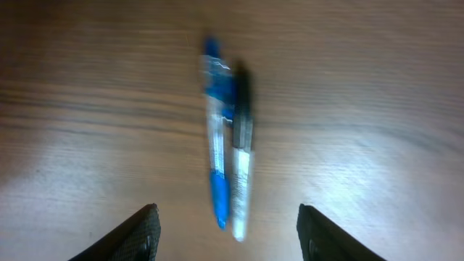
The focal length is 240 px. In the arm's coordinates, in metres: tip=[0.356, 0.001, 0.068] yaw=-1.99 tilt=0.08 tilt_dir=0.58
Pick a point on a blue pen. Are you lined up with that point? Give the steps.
Blue pen: at (216, 69)
Where the gripper would land: (237, 142)
Offset right in the picture ≈ -0.014 m
Offset up in the picture ≈ 0.047 m
Picture right, in the arm's axes = (cos(yaw), sin(yaw)) = (cos(-1.99), sin(-1.99)) = (-0.407, -0.913)
Picture up, in the arm's axes = (-sin(yaw), cos(yaw)) = (0.913, -0.407)
Move = offset right * picture right + offset up * picture up = -0.014 * (-0.407, -0.913) + 0.047 * (0.913, -0.407) = (0.049, -0.006) m
Target = tip + move = (0.356, 0.001) + (0.049, -0.006) = (0.405, -0.005) m
Length of the move = sqrt(0.049^2 + (-0.006)^2) = 0.049 m
Lined up (within 0.02 m)? 0.049 >= 0.02, so no
